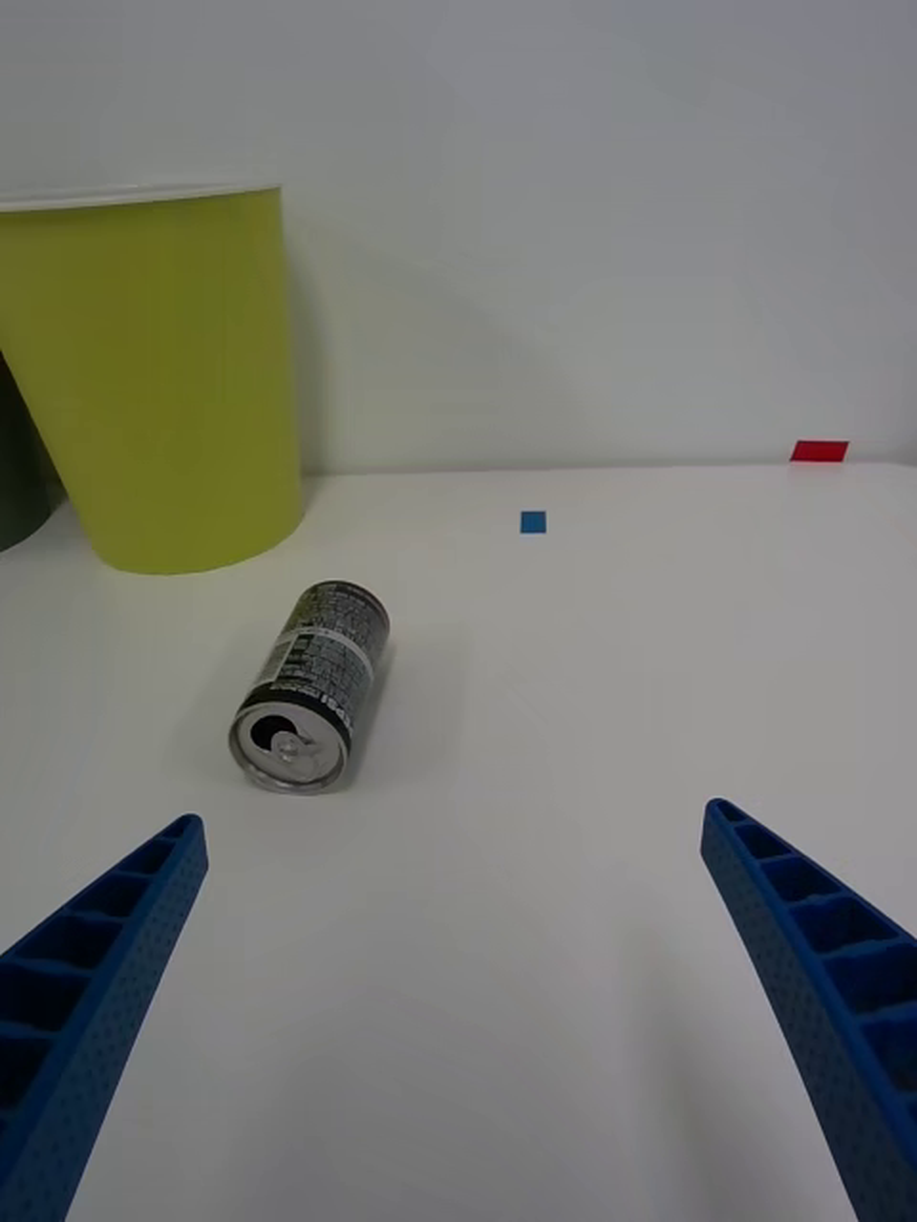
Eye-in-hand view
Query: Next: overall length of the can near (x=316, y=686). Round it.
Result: 0.11 m
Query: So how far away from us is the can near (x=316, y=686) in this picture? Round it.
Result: 0.32 m
